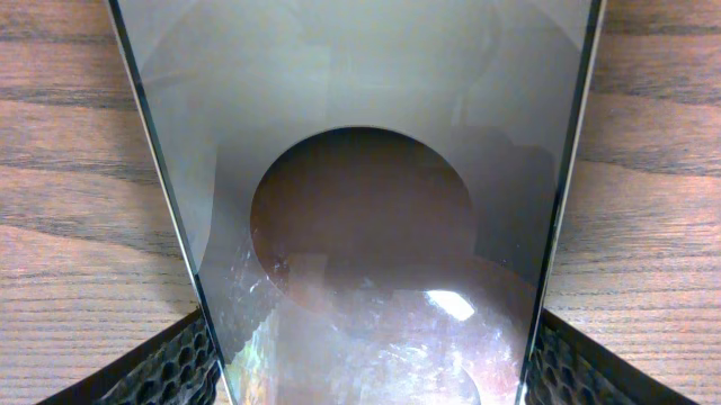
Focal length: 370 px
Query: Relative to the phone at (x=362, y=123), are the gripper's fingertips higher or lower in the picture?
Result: Lower
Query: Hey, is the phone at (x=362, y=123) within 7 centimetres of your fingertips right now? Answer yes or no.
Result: Yes
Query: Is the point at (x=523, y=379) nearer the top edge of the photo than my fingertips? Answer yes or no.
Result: No
